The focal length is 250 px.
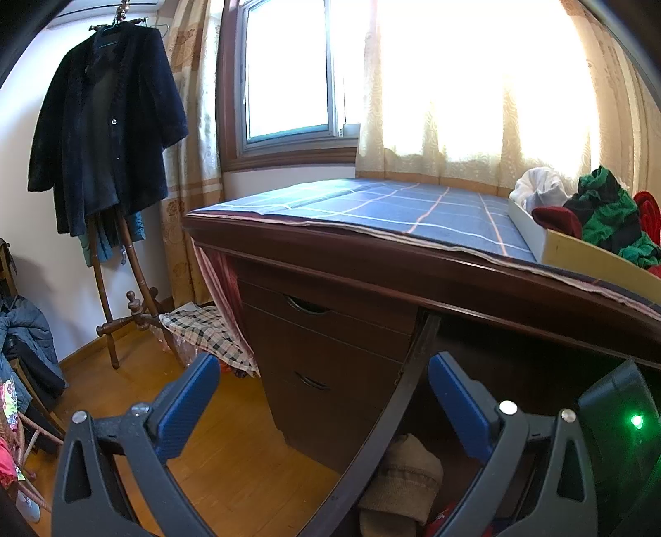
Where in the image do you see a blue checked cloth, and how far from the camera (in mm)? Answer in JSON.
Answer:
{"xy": [393, 211], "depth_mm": 289}

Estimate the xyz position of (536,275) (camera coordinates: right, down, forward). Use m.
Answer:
(0.162, -0.005, 0.142)

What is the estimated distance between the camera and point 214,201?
117.0cm

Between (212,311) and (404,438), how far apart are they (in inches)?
47.28

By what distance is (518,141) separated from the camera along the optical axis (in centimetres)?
44.7

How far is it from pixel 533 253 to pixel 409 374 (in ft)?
0.523

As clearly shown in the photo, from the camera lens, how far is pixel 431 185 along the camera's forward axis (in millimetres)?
611

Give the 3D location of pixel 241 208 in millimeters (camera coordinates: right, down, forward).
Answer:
(-115, -102, 328)

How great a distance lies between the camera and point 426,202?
35.6 cm

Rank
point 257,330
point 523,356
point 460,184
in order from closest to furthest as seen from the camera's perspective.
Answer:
1. point 523,356
2. point 257,330
3. point 460,184

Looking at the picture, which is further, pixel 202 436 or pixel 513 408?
pixel 202 436

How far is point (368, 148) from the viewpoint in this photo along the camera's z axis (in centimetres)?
71.1

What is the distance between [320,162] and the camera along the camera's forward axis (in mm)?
863

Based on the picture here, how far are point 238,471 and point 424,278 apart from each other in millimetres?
804

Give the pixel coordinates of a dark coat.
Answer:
(103, 136)

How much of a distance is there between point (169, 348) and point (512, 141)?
1545 mm

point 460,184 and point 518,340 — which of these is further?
point 460,184

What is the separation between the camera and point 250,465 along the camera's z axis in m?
0.628

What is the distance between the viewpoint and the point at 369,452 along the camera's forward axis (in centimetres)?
11.4
